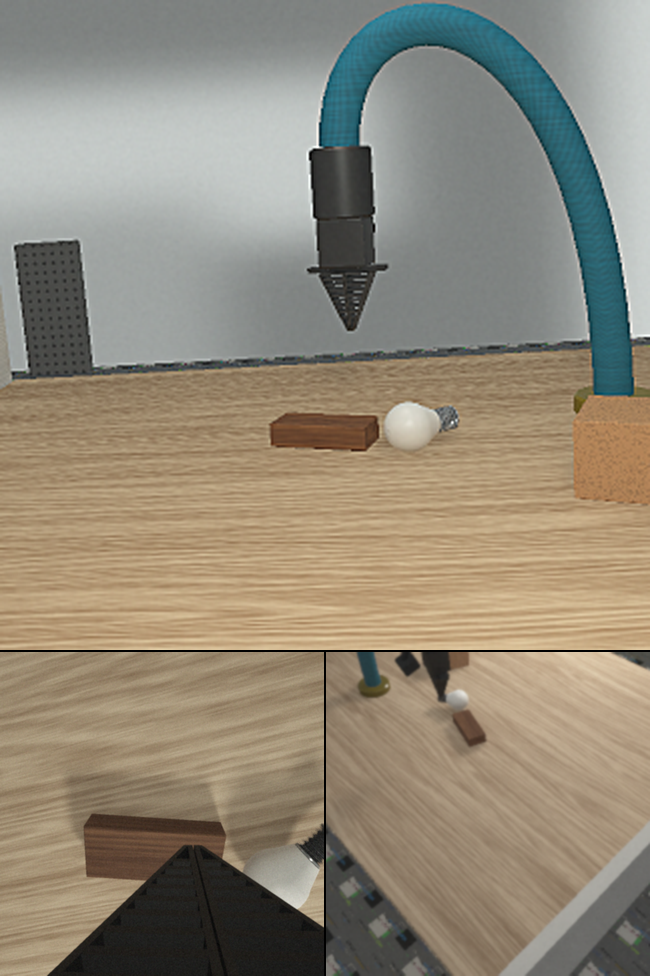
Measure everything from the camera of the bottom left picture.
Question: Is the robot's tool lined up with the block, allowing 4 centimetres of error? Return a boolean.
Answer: false

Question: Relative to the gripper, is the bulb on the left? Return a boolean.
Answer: false

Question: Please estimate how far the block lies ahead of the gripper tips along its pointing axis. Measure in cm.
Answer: 8.9 centimetres

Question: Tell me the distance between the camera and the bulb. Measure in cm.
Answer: 19.8 centimetres

